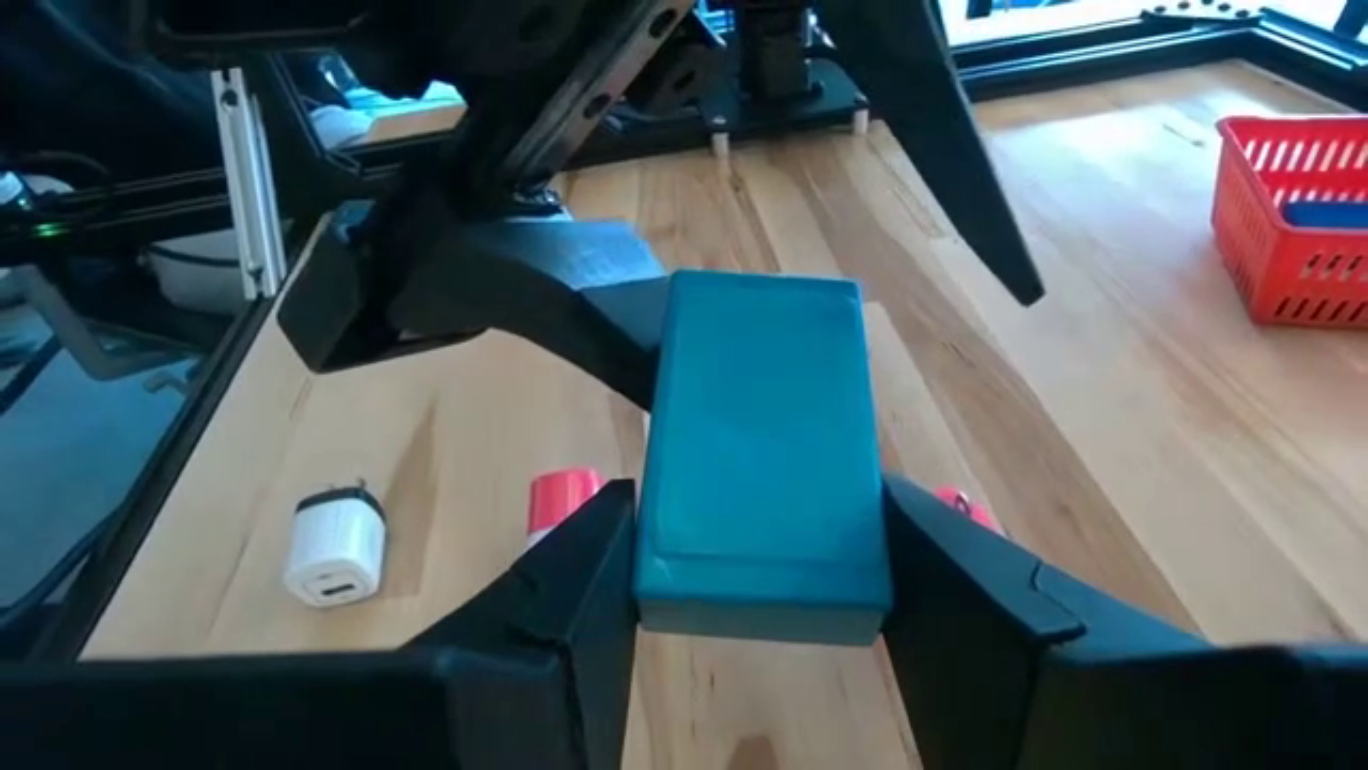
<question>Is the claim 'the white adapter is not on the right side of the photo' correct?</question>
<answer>Yes.</answer>
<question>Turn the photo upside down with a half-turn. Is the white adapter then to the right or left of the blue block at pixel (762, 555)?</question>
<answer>Right.</answer>
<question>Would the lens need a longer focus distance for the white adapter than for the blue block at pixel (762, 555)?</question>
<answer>Yes.</answer>
